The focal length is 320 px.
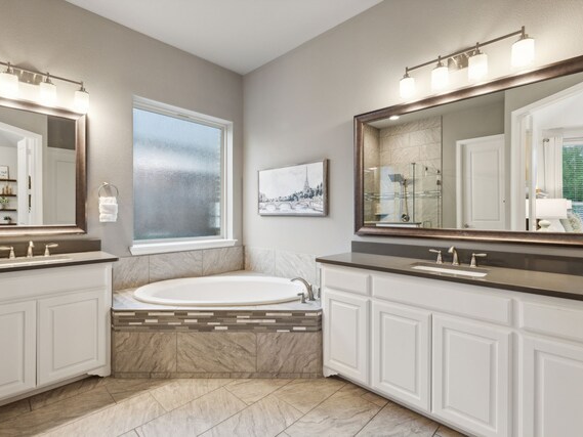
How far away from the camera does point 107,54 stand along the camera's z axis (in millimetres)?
2577

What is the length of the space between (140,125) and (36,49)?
0.90 m

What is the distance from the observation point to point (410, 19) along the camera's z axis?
2.30 metres

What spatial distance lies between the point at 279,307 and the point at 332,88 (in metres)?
1.87

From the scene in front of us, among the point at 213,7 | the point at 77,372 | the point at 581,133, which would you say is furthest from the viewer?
the point at 213,7

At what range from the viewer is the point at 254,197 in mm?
3490

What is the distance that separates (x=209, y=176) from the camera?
3.51m

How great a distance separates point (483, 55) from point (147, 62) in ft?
8.53

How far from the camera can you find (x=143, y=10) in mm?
2466

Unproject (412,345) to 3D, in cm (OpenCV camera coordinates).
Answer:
(66, 70, 180)

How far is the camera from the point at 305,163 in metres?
2.97

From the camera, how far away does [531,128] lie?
1.84 m

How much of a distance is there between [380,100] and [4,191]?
2.75 meters

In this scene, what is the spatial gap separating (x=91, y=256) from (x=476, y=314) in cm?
239

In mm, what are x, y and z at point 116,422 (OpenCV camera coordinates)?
(-966, 1122, 1735)

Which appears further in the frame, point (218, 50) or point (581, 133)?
point (218, 50)

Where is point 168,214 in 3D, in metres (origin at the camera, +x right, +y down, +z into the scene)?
(-1.22, -0.04, 3.15)

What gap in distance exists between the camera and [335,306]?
2.17 metres

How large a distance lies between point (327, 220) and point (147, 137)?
1856 millimetres

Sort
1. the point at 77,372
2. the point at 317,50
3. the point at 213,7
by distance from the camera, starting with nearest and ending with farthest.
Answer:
the point at 77,372 < the point at 213,7 < the point at 317,50

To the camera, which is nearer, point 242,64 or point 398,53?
point 398,53

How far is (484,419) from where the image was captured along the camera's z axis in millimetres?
1557

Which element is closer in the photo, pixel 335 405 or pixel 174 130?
pixel 335 405
